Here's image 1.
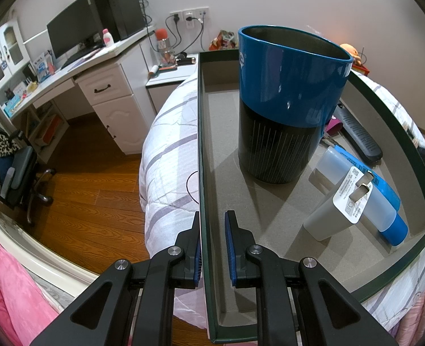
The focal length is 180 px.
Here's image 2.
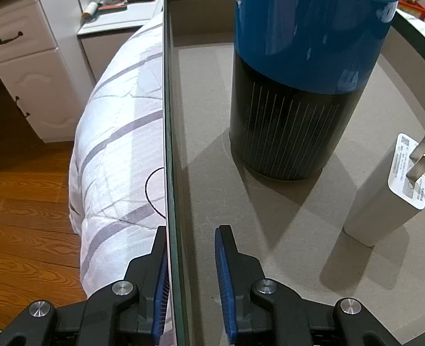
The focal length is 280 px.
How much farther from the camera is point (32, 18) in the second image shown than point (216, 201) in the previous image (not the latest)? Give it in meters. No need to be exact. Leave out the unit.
0.43
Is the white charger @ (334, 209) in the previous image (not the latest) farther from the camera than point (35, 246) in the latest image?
No.
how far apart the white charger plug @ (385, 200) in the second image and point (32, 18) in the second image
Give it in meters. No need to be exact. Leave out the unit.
0.88
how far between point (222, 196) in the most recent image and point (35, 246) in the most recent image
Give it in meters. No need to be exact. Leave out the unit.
0.95
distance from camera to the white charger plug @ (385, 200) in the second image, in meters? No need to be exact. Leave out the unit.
0.11
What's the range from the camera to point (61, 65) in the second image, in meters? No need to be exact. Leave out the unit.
0.74
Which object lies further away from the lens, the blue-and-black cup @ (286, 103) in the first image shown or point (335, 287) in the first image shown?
blue-and-black cup @ (286, 103) in the first image shown
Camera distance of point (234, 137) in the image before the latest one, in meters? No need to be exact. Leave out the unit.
0.18
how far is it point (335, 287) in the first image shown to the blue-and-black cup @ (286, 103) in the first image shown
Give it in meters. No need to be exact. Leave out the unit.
0.09
